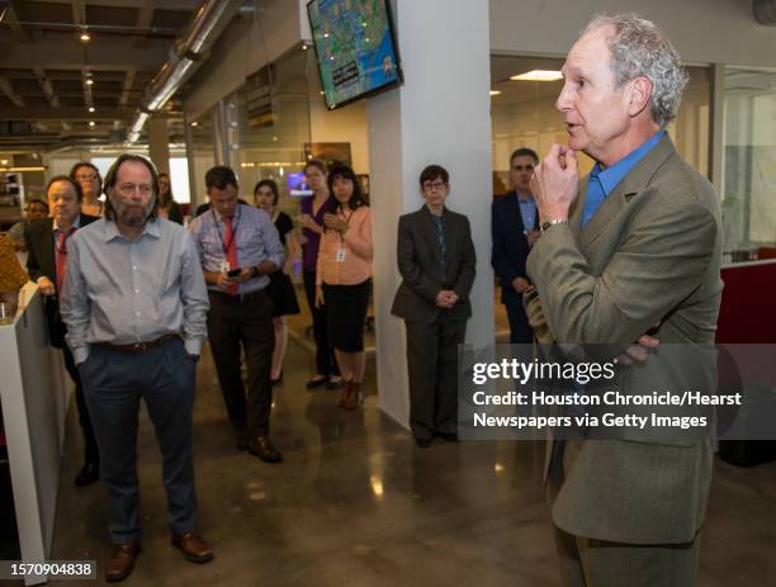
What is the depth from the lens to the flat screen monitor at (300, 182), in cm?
733.6
